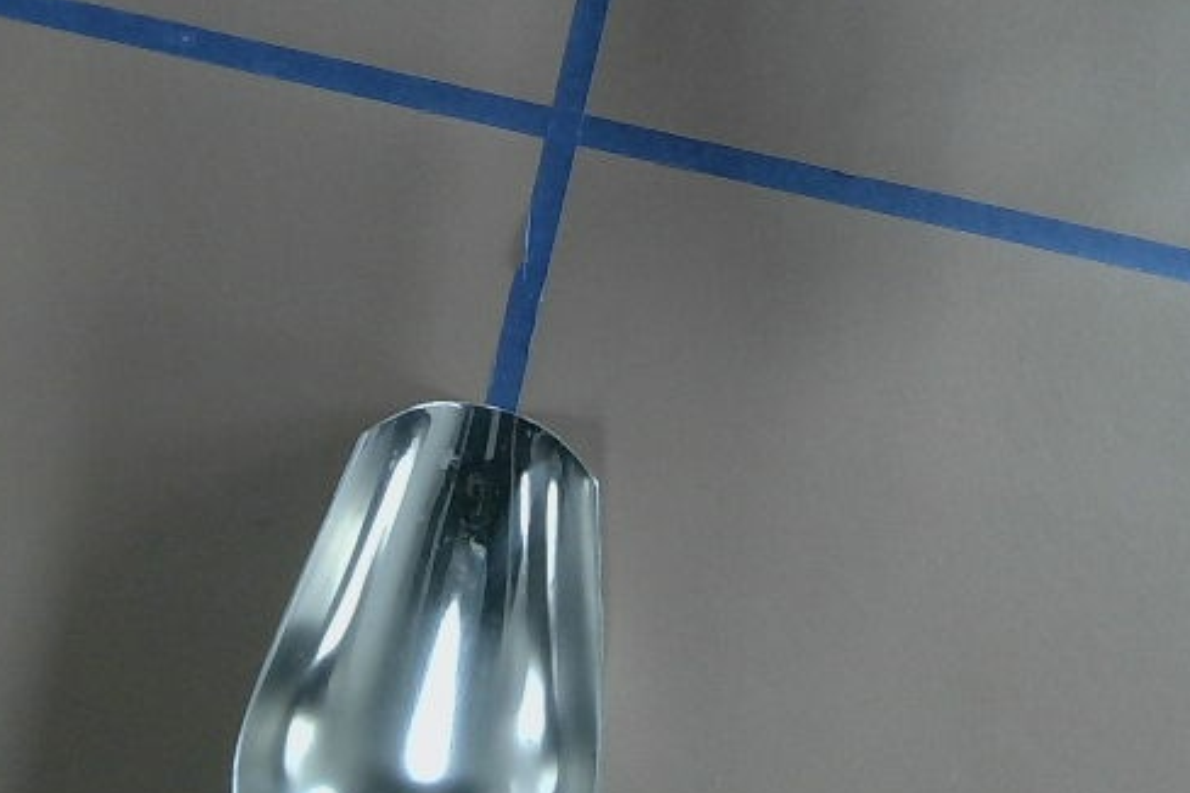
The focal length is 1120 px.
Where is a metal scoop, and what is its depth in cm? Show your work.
Location: (419, 738)
Edges: (273, 643), (602, 643)
Apparent size = 602 - 273 = 329 px
Actual size ≈ 9.2 cm
Depth = focal length × actual size / apparent size = 1120 × 9.2 / 329 = 31.3 cm
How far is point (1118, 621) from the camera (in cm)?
34.5
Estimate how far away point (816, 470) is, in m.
0.343
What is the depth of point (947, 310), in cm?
34.6
